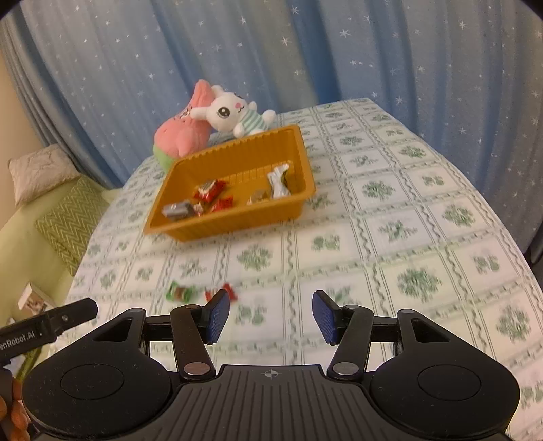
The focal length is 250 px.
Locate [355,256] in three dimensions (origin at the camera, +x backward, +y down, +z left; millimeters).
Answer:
(-307, 27, -107)

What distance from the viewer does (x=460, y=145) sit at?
676 millimetres

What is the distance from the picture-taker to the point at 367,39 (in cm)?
54.9

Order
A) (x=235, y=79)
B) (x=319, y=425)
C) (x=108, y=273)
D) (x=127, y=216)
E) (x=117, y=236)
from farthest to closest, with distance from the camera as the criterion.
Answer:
(x=235, y=79) → (x=127, y=216) → (x=117, y=236) → (x=108, y=273) → (x=319, y=425)

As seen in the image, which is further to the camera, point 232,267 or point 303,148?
point 303,148

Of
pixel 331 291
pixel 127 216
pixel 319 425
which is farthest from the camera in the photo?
pixel 127 216

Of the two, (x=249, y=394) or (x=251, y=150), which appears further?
(x=251, y=150)

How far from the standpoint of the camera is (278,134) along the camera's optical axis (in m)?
0.46

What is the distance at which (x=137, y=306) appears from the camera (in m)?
0.35

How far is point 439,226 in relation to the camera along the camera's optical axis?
29.2cm

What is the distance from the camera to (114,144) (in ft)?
3.65

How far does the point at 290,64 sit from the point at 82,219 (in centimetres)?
119.3

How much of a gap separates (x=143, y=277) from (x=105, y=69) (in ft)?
3.34

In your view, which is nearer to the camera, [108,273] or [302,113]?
[108,273]

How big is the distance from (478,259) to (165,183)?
0.53 metres

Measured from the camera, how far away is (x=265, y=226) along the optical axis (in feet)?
1.29

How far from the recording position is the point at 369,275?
283 mm

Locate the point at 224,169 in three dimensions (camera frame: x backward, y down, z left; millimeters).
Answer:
(-507, -135, 96)

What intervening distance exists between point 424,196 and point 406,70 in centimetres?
58.4

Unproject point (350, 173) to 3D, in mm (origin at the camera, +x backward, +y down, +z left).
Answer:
(-419, -106, -138)

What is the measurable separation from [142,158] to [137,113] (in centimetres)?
27.4

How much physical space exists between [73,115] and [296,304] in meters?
1.54

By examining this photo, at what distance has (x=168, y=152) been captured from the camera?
1.790ft
